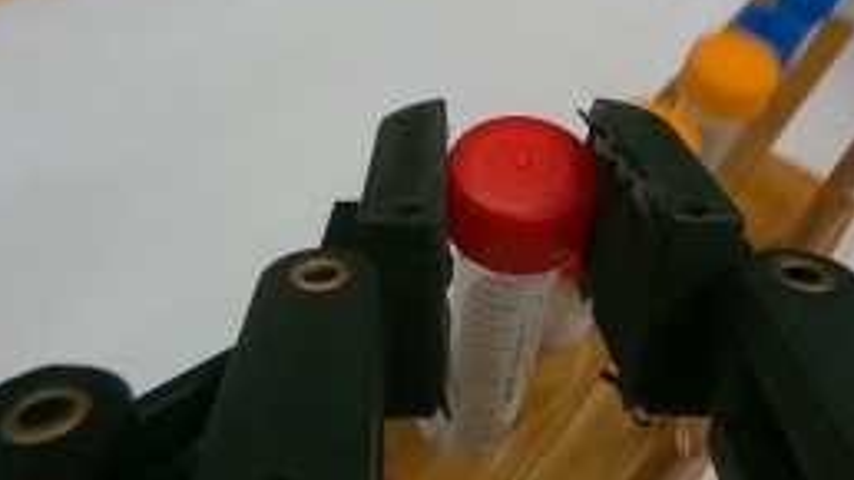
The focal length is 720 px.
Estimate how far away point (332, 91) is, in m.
0.34
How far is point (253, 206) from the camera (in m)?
0.29
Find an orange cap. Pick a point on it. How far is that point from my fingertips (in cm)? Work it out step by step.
Where the fingertips would meet: pixel (511, 187), depth ≈ 11.4 cm
Orange cap: pixel (729, 74), depth ≈ 16.5 cm
Ahead = object depth − fingertip depth = 16.5 − 11.4 = 5.1 cm
Right of the fingertips ≈ 5.4 cm
Down from the fingertips ≈ -2.3 cm
Straight-line distance = √(ahead² + right² + down²) = √(5.1² + 5.4² + (-2.3)²) = 7.8 cm
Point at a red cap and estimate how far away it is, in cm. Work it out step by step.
Pixel: (521, 187)
Edge pixels: (521, 117), (521, 273)
Apparent span = 273 − 117 = 156 px
Real span ≈ 2.2 cm
Depth = focal length × real span ÷ apparent span = 720 × 2.2 ÷ 156 = 10.2 cm
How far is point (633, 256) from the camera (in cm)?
8.1
